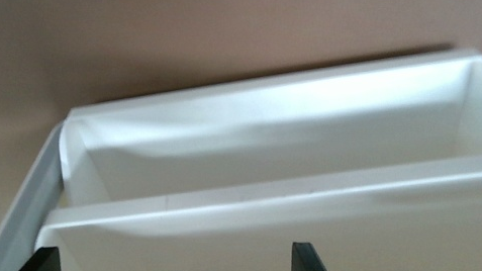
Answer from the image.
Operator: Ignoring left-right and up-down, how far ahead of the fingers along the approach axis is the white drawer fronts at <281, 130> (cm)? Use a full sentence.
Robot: The axial distance from the jaws to the white drawer fronts at <281, 130> is 8.9 cm.
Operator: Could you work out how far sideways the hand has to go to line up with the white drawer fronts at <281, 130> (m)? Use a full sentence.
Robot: The horizontal offset in the image from the tool tip to the white drawer fronts at <281, 130> is 0.060 m right.
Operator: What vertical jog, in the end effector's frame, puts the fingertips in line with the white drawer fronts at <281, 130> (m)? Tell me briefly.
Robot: It's 0.038 m up.
